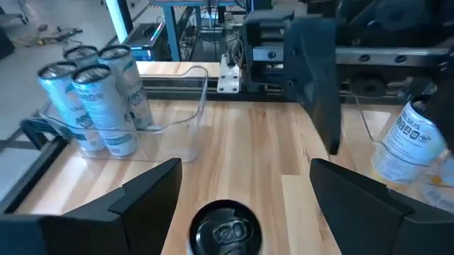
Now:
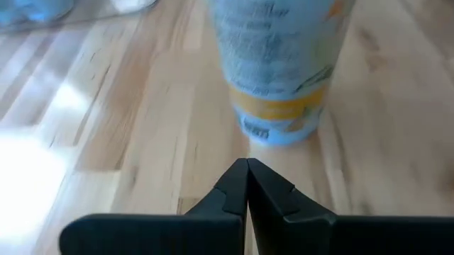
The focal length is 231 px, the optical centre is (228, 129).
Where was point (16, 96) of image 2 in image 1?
hidden
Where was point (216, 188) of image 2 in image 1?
on the gripper
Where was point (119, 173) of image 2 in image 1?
out of view
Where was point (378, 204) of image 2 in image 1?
out of view
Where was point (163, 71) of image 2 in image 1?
hidden
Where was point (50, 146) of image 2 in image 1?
out of view
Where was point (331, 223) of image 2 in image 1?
on the gripper
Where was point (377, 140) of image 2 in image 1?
out of view
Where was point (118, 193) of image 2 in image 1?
out of view
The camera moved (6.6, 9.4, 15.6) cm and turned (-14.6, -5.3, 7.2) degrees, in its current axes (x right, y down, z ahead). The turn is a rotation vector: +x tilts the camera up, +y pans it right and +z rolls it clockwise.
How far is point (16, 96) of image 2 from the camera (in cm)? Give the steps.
Same point in image 1: hidden, so can't triangulate
Estimated depth ≈ 21.7 cm
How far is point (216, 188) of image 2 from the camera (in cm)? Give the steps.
Same point in image 1: it moves with the camera, so can't triangulate
Estimated depth ≈ 7.3 cm
